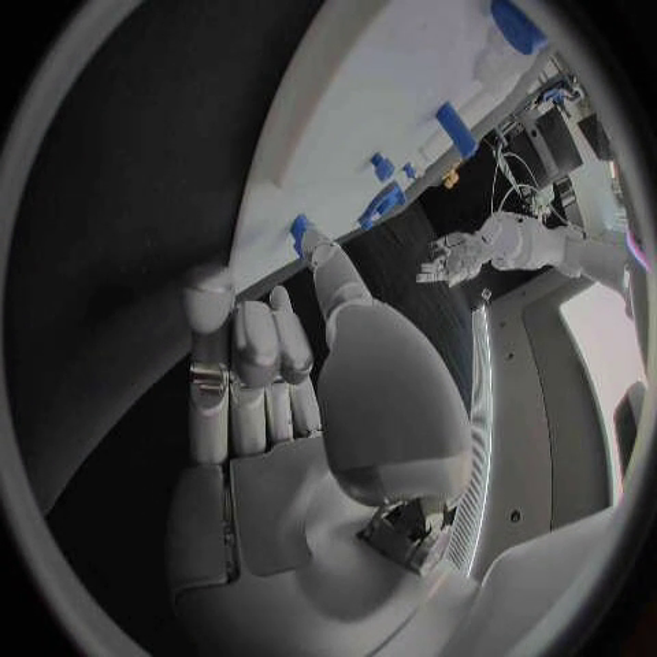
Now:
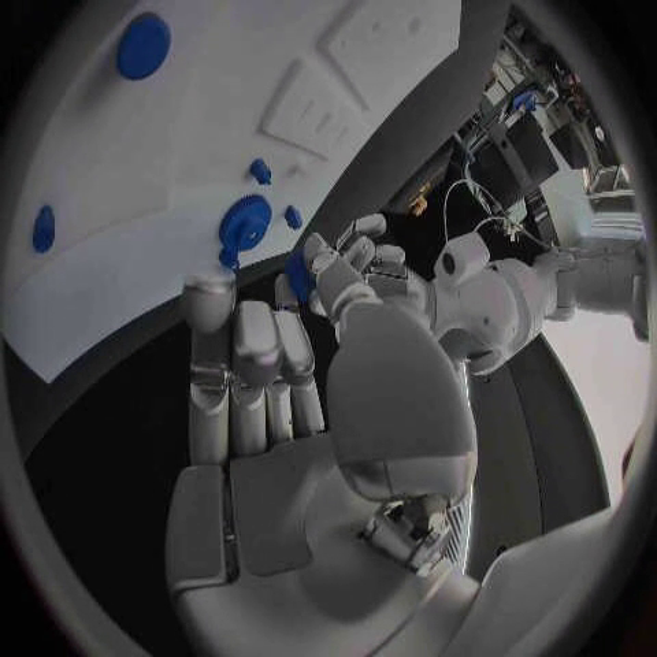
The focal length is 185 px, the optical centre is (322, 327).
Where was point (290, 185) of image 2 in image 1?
[404, 179]
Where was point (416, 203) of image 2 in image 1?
[448, 176]
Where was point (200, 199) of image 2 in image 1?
[378, 184]
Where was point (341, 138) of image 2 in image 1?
[437, 154]
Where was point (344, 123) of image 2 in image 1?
[443, 147]
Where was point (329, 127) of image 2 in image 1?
[437, 151]
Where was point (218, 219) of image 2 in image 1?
[373, 197]
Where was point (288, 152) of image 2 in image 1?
[415, 163]
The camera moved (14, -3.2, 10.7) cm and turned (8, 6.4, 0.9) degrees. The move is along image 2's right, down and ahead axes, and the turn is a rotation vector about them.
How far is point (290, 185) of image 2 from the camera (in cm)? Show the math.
Same point in image 1: (404, 179)
Lens distortion: too large to triangulate
Depth by eye ~ 18.6 cm
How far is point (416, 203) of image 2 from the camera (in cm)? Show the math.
Same point in image 1: (448, 176)
Lens distortion: too large to triangulate
Depth by eye ~ 150.4 cm
